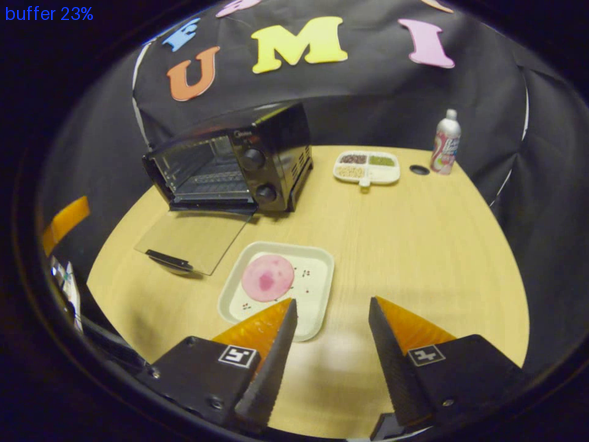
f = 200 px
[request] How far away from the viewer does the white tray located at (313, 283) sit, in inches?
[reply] 10.0
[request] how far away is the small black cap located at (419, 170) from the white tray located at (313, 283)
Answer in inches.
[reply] 15.7
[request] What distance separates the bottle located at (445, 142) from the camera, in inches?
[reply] 12.4
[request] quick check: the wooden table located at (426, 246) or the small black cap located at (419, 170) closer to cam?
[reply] wooden table
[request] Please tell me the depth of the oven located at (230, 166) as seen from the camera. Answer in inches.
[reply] 20.7
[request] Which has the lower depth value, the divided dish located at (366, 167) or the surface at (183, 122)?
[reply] divided dish located at (366, 167)
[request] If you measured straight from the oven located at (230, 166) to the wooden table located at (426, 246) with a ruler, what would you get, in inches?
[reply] 20.7
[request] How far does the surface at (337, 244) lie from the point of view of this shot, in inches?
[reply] 11.7
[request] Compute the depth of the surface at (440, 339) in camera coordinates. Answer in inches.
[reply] 2.4
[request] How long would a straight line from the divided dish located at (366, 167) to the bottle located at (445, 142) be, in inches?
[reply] 8.4
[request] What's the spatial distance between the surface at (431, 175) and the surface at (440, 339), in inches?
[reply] 17.9
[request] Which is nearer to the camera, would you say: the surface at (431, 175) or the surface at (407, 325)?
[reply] surface at (407, 325)
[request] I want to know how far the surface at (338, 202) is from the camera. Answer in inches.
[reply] 14.6
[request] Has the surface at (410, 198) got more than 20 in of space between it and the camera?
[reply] No.
